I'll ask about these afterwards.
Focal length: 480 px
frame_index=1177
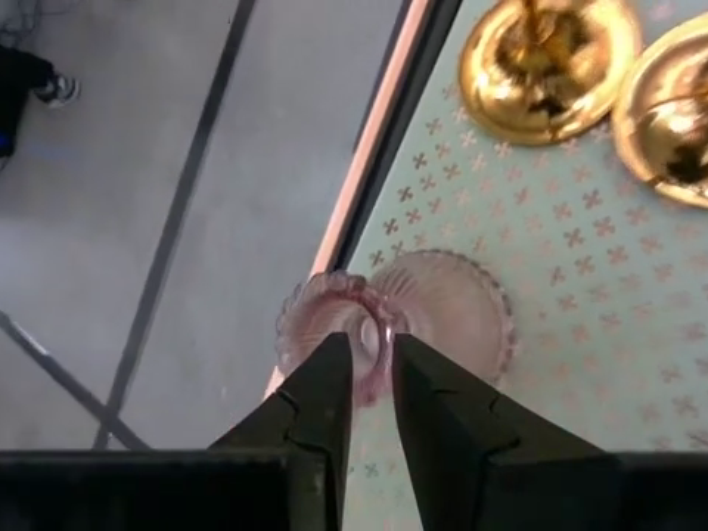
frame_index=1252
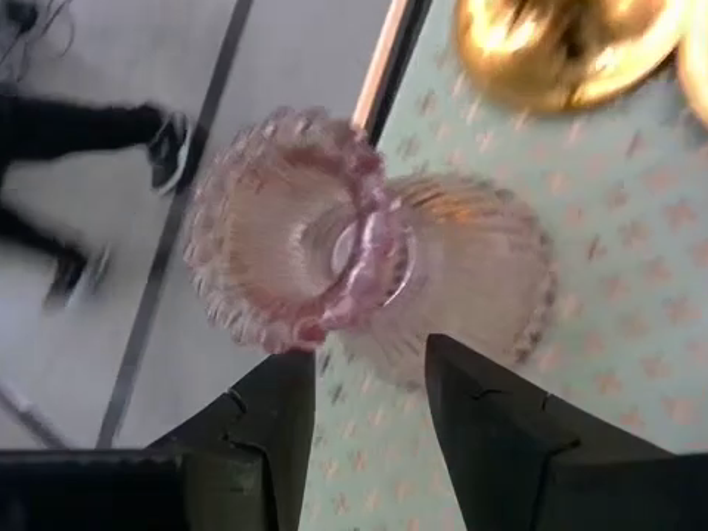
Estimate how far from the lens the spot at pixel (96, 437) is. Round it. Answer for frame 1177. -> That's 6 ft.
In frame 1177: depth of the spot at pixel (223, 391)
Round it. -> Looks like 5 ft.
